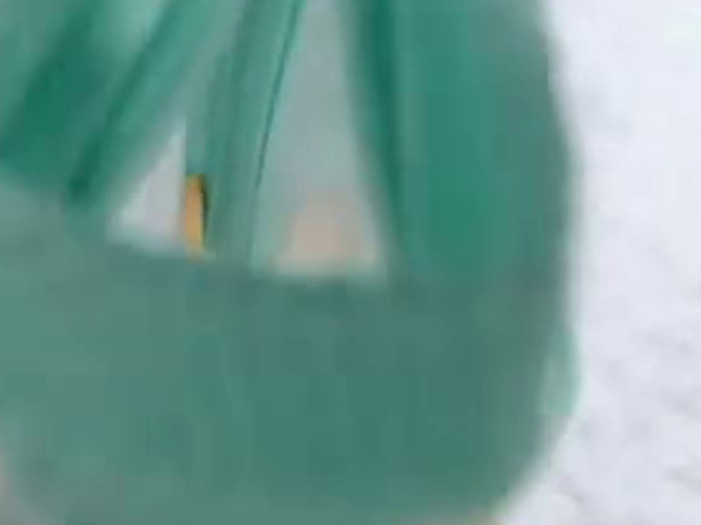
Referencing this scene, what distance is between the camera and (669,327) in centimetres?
35.0

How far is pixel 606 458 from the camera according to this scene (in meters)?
0.314

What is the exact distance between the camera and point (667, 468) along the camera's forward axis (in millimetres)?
317

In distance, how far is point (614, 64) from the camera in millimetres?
430

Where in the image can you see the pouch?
[227, 368]

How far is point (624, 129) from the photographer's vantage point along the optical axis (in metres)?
0.404

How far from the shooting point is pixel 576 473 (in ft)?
1.012

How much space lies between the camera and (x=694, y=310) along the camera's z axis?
35.6 centimetres
